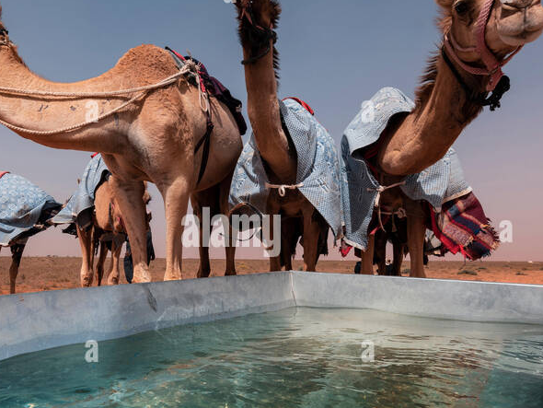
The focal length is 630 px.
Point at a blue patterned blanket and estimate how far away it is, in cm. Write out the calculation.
Pixel: (363, 179)
Edges: (366, 248), (375, 94)
Span in pixels = √((375 - 366)² + (248 - 94)²) = 154 px
Physical span ≈ 86.7 cm
Distance = focal length · physical span / span in pixels = 630 · 86.7 / 154 = 354.7 cm
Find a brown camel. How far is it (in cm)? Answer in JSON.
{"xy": [79, 110], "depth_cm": 266.7}
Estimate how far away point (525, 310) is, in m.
2.842
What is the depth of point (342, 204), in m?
3.570
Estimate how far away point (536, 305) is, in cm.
282.8
